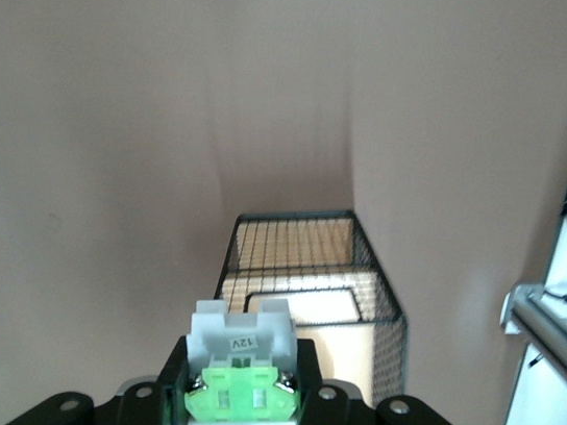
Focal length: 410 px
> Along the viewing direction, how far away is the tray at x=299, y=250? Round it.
approximately 46 centimetres
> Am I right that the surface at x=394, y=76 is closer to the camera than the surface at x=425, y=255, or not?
yes
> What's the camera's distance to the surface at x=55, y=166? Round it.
approximately 52 centimetres
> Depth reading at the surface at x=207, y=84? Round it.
approximately 49 centimetres
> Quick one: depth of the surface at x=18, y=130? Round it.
approximately 51 centimetres
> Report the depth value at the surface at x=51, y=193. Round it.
approximately 54 centimetres
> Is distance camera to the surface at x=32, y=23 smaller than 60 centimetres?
yes
